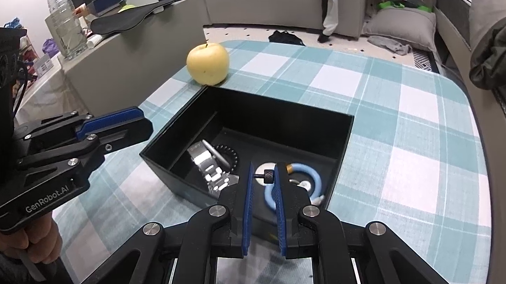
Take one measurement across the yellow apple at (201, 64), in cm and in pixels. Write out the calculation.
Actual size ~ 7.3 cm
Opposite edges: (186, 64), (229, 64)
Apparent size = 229 - 186 = 43 px
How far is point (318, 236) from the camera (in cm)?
6.5
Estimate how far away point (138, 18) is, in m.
0.368
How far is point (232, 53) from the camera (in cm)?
47.0
